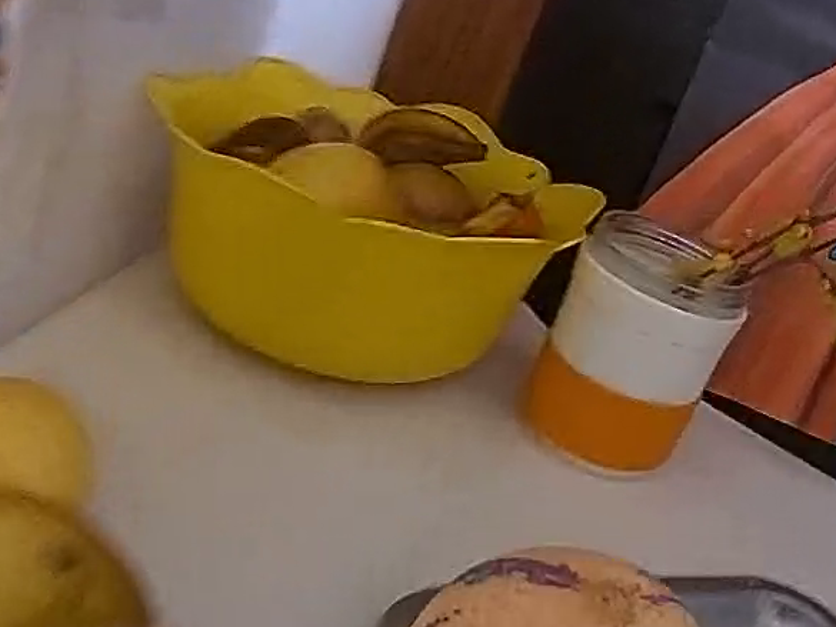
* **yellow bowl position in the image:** (365, 263)
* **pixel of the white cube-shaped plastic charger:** Can't see any white cube-shaped plastic charger.
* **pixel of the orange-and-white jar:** (629, 363)
